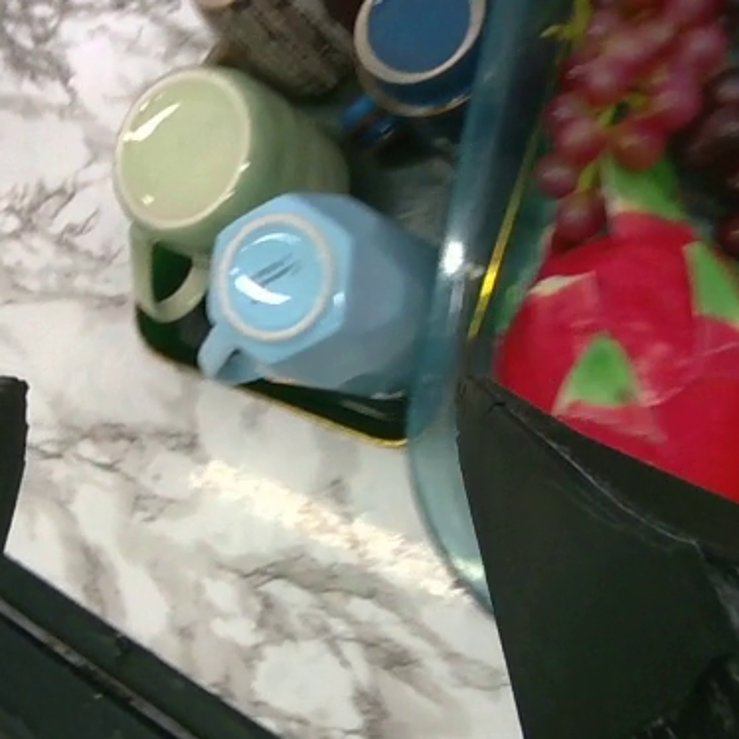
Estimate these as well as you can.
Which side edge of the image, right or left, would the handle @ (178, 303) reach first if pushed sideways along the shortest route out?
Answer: Left.
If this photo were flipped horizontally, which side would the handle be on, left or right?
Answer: Right.
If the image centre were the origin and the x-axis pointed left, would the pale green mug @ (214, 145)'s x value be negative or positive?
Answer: Positive.
